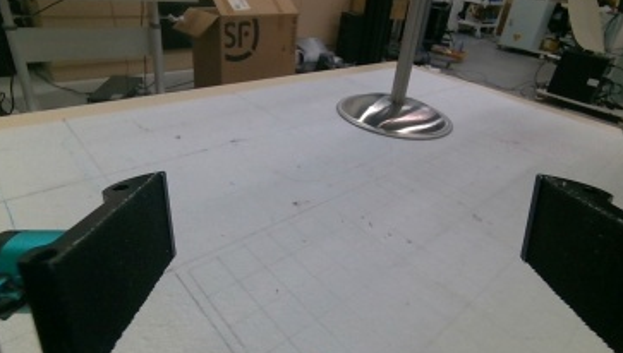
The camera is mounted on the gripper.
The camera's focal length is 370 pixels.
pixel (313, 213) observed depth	0.292m
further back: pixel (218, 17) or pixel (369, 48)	pixel (369, 48)
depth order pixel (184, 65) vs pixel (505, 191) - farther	pixel (184, 65)
